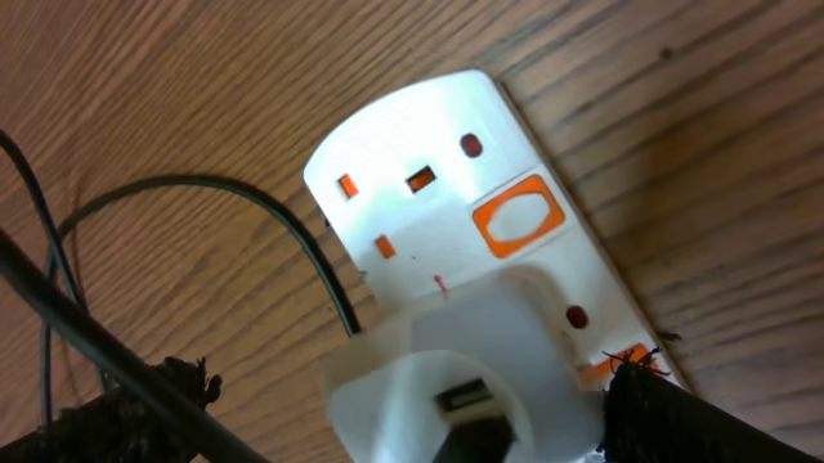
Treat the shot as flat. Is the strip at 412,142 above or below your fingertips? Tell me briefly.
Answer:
In the shot, the strip at 412,142 is above the fingertips.
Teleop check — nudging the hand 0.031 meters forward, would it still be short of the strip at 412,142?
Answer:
Yes
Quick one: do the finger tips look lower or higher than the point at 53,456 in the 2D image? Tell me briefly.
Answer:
The finger tips are higher in the 2D image.
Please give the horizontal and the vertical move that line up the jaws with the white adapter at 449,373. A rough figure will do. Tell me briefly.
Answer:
Translate 0.01 meters right and 0.00 meters up.
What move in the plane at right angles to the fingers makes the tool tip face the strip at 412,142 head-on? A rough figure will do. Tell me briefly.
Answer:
Correction is 0.00 meters right and 0.04 meters up.
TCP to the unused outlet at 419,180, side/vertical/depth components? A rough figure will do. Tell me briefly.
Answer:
Travel 0.00 meters right, 0.03 meters up and 0.04 meters forward.
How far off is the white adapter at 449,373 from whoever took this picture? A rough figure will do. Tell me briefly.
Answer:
Estimated at 0.09 meters.
